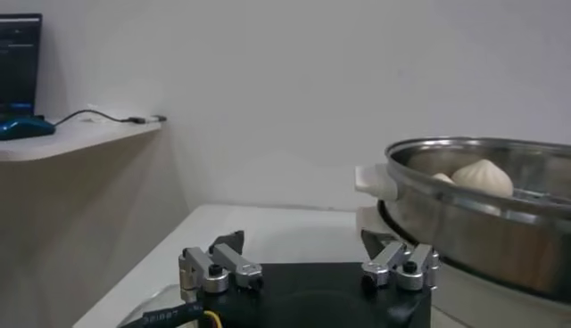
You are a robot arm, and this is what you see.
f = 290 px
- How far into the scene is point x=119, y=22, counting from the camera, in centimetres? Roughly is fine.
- 66 centimetres
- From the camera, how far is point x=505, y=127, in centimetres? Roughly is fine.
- 61 centimetres
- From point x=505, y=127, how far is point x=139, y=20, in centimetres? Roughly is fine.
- 83 centimetres
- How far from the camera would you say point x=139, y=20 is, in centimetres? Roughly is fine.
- 66 centimetres
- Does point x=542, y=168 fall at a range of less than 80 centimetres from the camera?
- yes
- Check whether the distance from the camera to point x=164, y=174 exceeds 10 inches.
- yes
